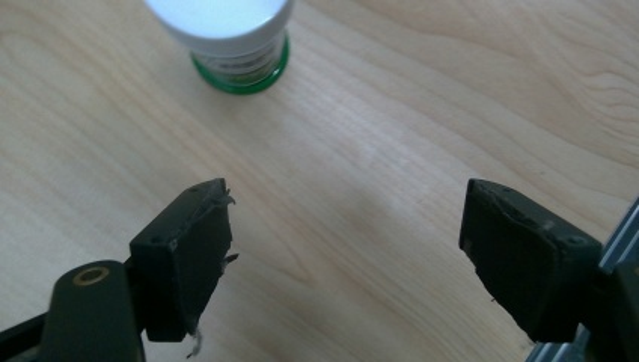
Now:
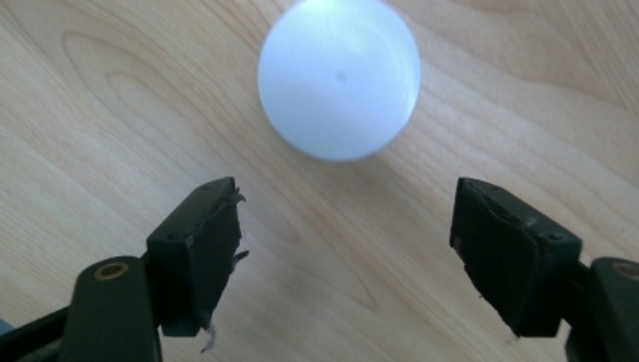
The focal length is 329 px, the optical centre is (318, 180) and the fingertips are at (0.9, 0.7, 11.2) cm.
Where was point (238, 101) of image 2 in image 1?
[146, 58]
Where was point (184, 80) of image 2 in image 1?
[84, 36]
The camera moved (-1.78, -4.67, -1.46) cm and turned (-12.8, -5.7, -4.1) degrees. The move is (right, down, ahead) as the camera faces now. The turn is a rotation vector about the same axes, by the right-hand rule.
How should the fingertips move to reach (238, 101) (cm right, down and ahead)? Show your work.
Same point in image 1: (146, 58)
Lens distortion: small
Without the rotation = (146, 58) rotated by (12.8, 5.7, 4.1) degrees = (181, -39)
Disparity in y = -39 - 101 = -140 px
Pixels from centre = -39 - 180 = -219 px
Depth = (focal length * move down - pixels from centre * move ahead) / disparity = (329 * (-4.67) - (-219) * (-1.46)) / (-140) = (-1536.43 - 319.74) / (-140) = -1856.17 / (-140) = 13.3 cm
Right of the camera = (x - centre x) * depth / focal length = (238 - 318) * 13.3 / 329 = -3.2 cm
Down from the camera = (y - centre y) * depth / focal length = (101 - 180) * 13.3 / 329 = -3.2 cm
Offset = (right, down, depth) - fingertips = (-3.2, -3.2, 13.3) - (0.9, 0.7, 11.2) = (-4.1, -3.9, 2.1) cm
Between the fingers? no
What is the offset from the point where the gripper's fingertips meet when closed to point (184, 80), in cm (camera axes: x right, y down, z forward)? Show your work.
Same point in image 1: (84, 36)
Lens distortion: small
Without the rotation = (84, 36) rotated by (12.8, 5.7, 4.1) degrees = (117, -66)
Disparity in y = -66 - 80 = -146 px
Pixels from centre = -66 - 180 = -246 px
Depth = (focal length * move down - pixels from centre * move ahead) / disparity = (329 * (-4.67) - (-246) * (-1.46)) / (-146) = (-1536.43 - 359.16) / (-146) = -1895.59 / (-146) = 13.0 cm
Right of the camera = (x - centre x) * depth / focal length = (184 - 318) * 13.0 / 329 = -5.3 cm
Down from the camera = (y - centre y) * depth / focal length = (80 - 180) * 13.0 / 329 = -4.0 cm
Offset = (right, down, depth) - fingertips = (-5.3, -4.0, 13.0) - (0.9, 0.7, 11.2) = (-6.2, -4.7, 1.8) cm
Between the fingers? no
